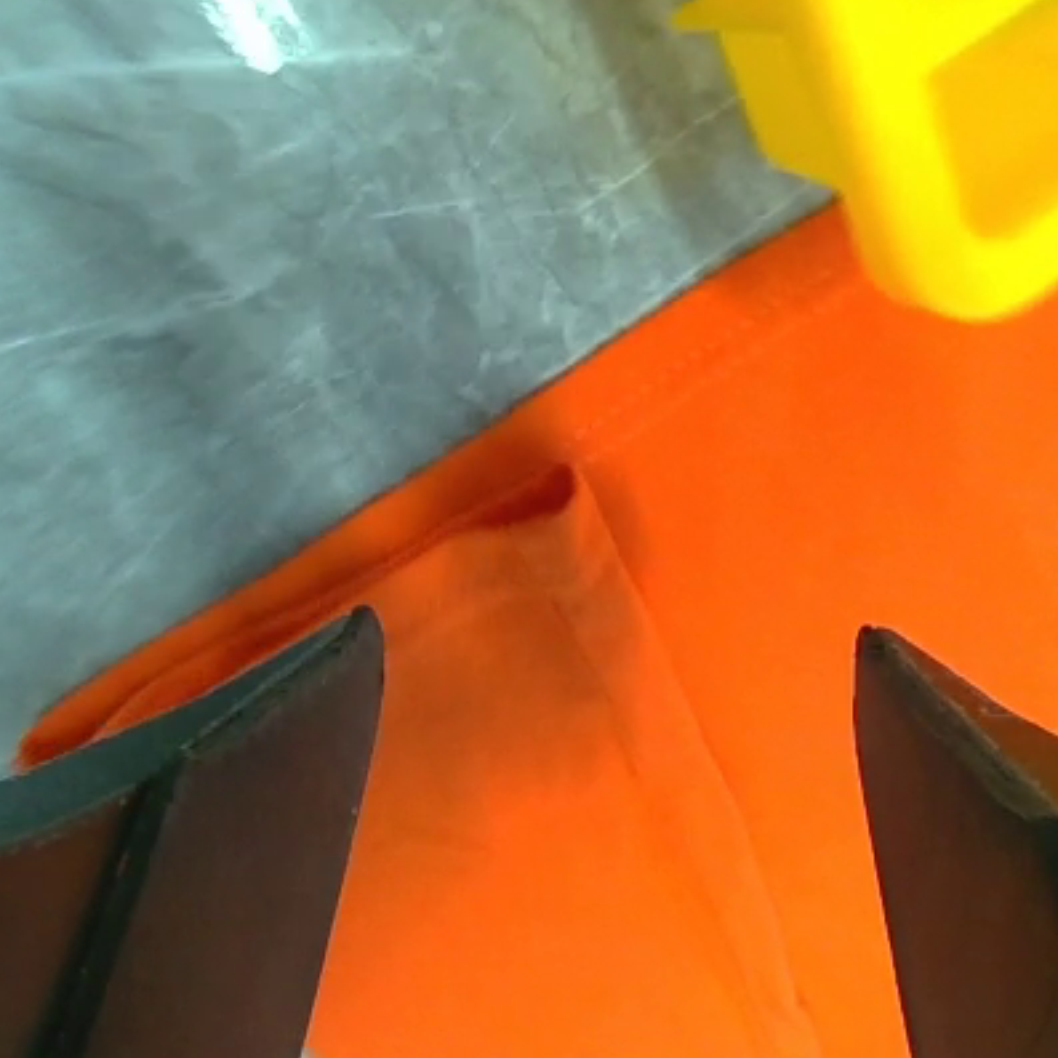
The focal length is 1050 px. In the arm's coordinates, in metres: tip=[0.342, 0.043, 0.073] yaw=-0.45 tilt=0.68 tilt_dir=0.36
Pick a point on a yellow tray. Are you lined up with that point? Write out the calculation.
Yellow tray: pixel (1014, 59)
Spot straight below the gripper: (477, 505)
Error right in the picture: about 0.098 m
Error up in the picture: about 0.078 m
Picture right, in the arm's axes = (cos(yaw), sin(yaw)) = (cos(-0.45), sin(-0.45)) = (0.900, -0.435)
Picture up, in the arm's axes = (-sin(yaw), cos(yaw)) = (0.435, 0.900)
Move = error right * picture right + error up * picture up = 0.098 * (0.900, -0.435) + 0.078 * (0.435, 0.900) = (0.122, 0.028) m
Target = tip + move = (0.342, 0.043) + (0.122, 0.028) = (0.464, 0.071) m
Distance to move = sqrt(0.122^2 + 0.028^2) = 0.125 m
Lined up (within 0.02 m)? 0.125 >= 0.02, so no
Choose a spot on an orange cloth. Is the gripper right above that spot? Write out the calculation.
Orange cloth: pixel (611, 942)
Spot straight below the gripper: (477, 505)
Error right in the picture: about 0.027 m
Error up in the picture: about -0.123 m
Picture right, in the arm's axes = (cos(yaw), sin(yaw)) = (cos(-0.45), sin(-0.45)) = (0.900, -0.435)
Picture up, in the arm's axes = (-sin(yaw), cos(yaw)) = (0.435, 0.900)
Move = error right * picture right + error up * picture up = 0.027 * (0.900, -0.435) + (-0.123) * (0.435, 0.900) = (-0.029, -0.122) m
Target = tip + move = (0.342, 0.043) + (-0.029, -0.122) = (0.313, -0.079) m
Distance to move = sqrt((-0.029)^2 + (-0.122)^2) = 0.125 m
Lined up (within 0.02 m)? 0.125 >= 0.02, so no
